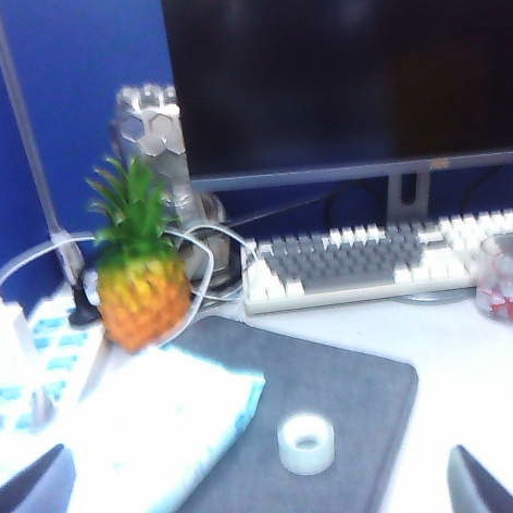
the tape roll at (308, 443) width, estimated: 4 cm.
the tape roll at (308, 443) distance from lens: 40 cm.
